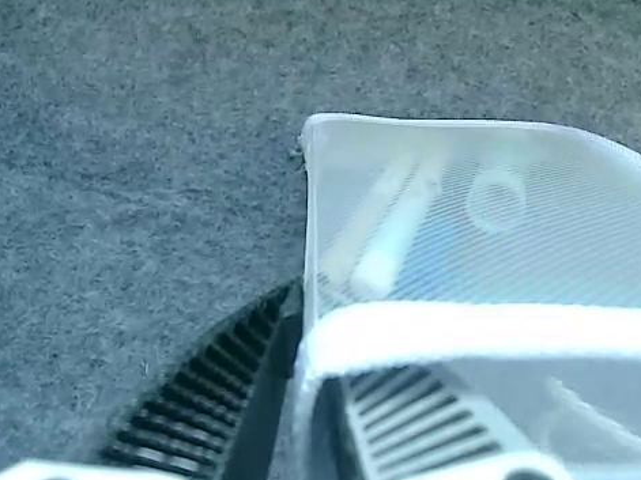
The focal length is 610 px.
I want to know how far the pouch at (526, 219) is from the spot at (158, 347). 16.7 centimeters
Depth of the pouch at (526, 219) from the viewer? 26.3 centimeters
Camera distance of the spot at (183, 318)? 27.1 centimeters
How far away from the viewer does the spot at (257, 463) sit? 10.3 centimeters
